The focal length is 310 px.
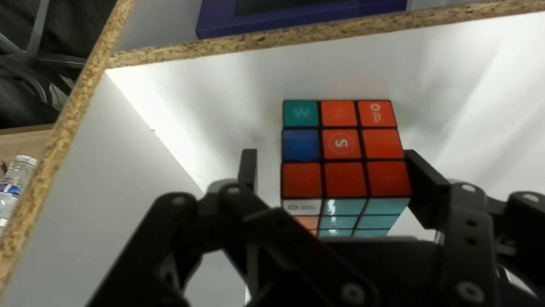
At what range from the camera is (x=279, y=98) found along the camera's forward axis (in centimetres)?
16.8

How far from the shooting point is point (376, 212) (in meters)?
0.146

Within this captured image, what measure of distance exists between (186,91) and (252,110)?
3.7 centimetres

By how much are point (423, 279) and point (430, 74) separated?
10.8 centimetres

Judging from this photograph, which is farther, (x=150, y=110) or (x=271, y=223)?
(x=150, y=110)

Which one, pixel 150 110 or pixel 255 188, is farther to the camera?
pixel 150 110

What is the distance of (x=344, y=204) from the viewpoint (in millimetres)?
141

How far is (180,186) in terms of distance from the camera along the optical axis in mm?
219

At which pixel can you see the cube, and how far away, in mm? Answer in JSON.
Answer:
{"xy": [341, 144], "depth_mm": 151}

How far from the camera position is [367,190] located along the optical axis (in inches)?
5.44

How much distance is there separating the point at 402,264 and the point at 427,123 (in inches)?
4.57

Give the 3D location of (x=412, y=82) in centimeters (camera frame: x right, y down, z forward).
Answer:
(6.9, -3.6, 15.6)

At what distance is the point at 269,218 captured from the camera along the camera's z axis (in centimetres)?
9.3

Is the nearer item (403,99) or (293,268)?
(293,268)

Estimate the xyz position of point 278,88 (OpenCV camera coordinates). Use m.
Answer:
(0.003, -0.034, 0.162)

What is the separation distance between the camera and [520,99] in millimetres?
161

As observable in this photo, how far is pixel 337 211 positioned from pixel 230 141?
84mm

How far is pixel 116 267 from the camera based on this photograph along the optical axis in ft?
0.265
